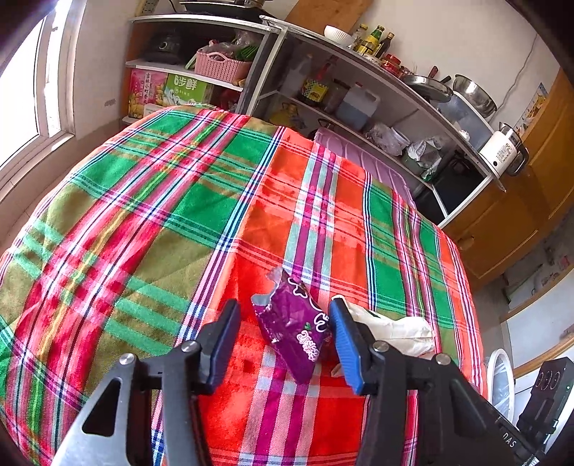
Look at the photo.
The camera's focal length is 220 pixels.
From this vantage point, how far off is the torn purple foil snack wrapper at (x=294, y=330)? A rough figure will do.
11 cm
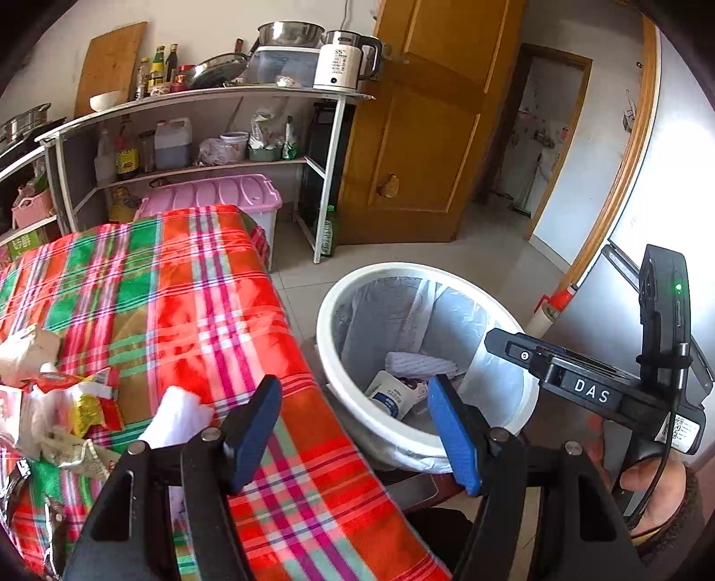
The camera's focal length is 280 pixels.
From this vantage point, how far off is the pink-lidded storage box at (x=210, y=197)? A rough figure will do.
83 cm
